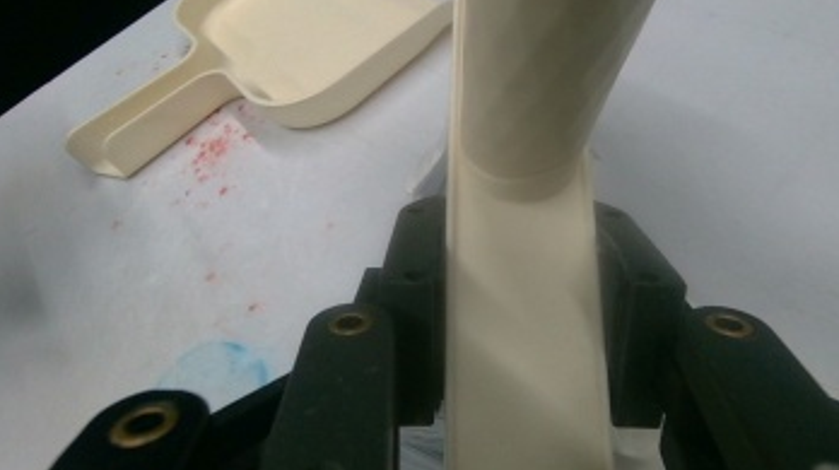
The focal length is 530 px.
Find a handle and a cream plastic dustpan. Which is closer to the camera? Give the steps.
Handle: at (114, 145), depth ~ 24.8 cm
Cream plastic dustpan: at (307, 27), depth ~ 29.0 cm
Depths: 24.8 < 29.0
Closer to the camera: handle
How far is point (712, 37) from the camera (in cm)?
20.3
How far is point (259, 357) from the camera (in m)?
0.18
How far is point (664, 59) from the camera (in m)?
0.20
